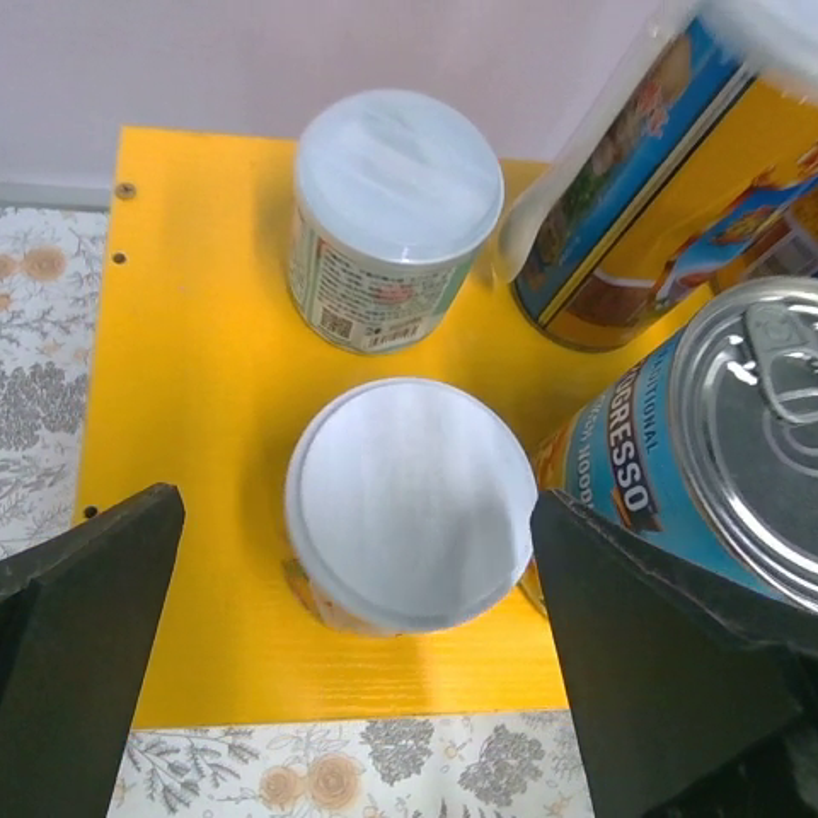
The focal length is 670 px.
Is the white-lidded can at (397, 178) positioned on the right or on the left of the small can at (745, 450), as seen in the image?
Left.
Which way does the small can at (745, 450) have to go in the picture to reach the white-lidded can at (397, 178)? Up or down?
Up.
